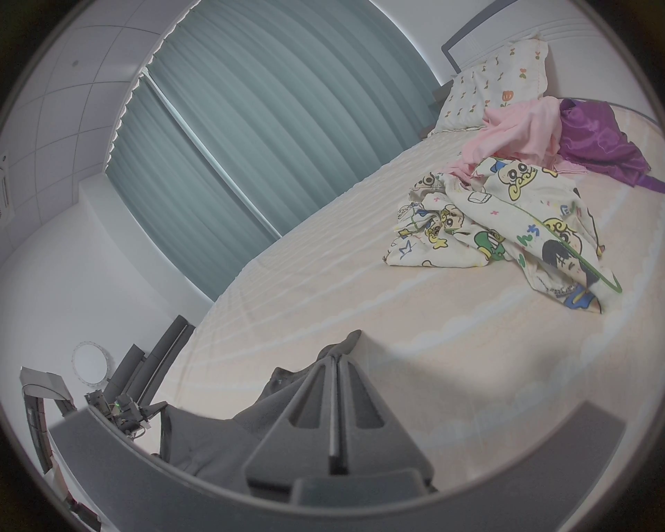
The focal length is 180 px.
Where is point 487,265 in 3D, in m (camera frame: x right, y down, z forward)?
(0.158, 0.000, 0.148)

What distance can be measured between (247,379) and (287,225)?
1429 mm

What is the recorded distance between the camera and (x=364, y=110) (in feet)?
3.348

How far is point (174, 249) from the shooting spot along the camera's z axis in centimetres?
173.9

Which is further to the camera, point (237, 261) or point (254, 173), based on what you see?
point (237, 261)

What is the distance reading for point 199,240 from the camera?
66.26 inches

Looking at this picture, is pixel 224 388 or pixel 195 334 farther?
pixel 195 334

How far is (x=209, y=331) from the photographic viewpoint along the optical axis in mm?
663

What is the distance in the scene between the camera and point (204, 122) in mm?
1025

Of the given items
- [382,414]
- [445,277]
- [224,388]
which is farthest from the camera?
[224,388]

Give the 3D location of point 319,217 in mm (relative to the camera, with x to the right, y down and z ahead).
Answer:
(-62, -242, 887)

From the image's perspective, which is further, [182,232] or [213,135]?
[182,232]

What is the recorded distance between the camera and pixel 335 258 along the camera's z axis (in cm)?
38.8

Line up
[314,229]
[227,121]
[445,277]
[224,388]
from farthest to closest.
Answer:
[227,121], [314,229], [224,388], [445,277]

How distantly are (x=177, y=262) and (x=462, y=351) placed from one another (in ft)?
8.880

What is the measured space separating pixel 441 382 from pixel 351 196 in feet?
2.638

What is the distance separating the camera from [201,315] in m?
2.028

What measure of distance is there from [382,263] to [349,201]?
0.546 metres

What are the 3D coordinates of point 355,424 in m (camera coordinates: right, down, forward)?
(0.008, 0.053, 0.048)

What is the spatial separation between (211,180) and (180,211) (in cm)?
56.0

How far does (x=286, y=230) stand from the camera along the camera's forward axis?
5.180 feet

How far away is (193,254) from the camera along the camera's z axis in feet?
5.857

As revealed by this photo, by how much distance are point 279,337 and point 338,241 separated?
0.901 ft
